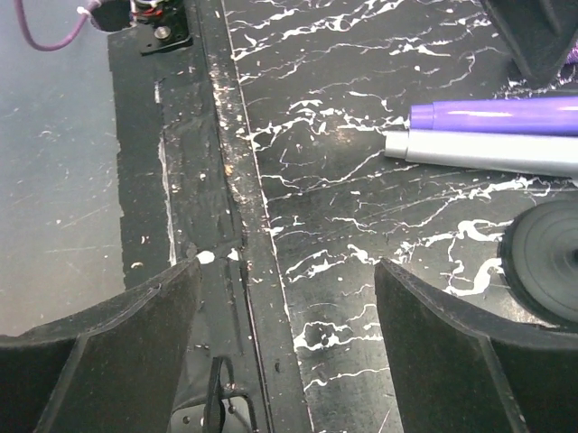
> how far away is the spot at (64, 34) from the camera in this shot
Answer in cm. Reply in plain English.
Seen from the camera, the spot at (64, 34) lies at a depth of 48.4 centimetres.
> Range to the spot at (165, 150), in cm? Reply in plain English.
From the viewpoint of this photo, the spot at (165, 150) is 39.8 centimetres away.
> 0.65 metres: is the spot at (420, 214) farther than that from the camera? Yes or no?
no
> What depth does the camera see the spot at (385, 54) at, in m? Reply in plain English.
Along the camera's viewing axis, the spot at (385, 54) is 0.399 metres out.
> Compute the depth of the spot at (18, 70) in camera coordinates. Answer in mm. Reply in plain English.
In this image, the depth of the spot at (18, 70) is roughly 473 millimetres.
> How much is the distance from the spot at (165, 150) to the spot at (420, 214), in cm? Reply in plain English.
The spot at (165, 150) and the spot at (420, 214) sit about 28.0 centimetres from each other.
